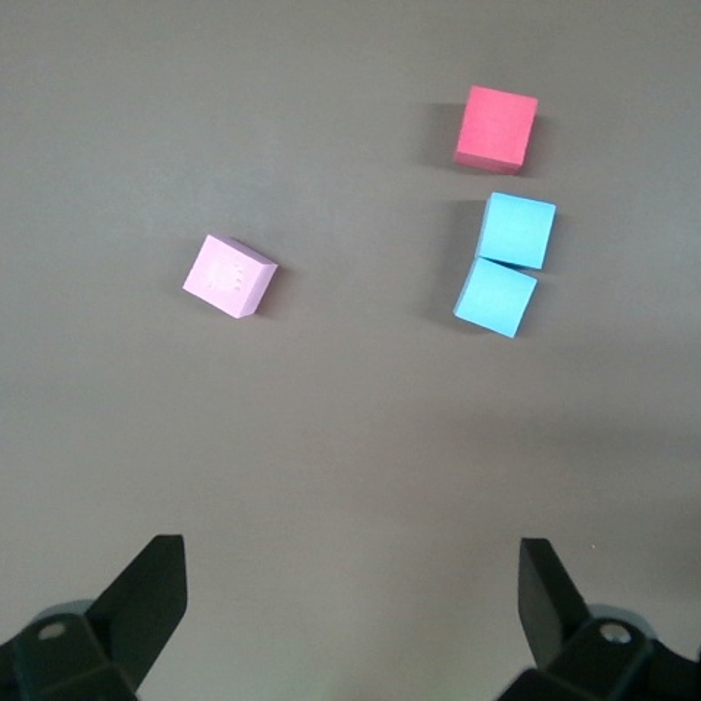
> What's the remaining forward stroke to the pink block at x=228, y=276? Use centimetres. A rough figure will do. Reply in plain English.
Around 40 cm to go.
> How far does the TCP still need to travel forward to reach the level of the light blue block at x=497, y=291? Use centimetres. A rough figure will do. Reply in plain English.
Approx. 39 cm.
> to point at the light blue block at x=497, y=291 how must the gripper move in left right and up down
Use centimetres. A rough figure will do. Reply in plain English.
Move 11 cm to the right and 9 cm up to align with the light blue block at x=497, y=291.
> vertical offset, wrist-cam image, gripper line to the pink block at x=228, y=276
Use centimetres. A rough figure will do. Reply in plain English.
Move 11 cm up.
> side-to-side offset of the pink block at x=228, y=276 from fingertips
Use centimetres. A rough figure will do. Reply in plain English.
Just about 15 cm to the left.
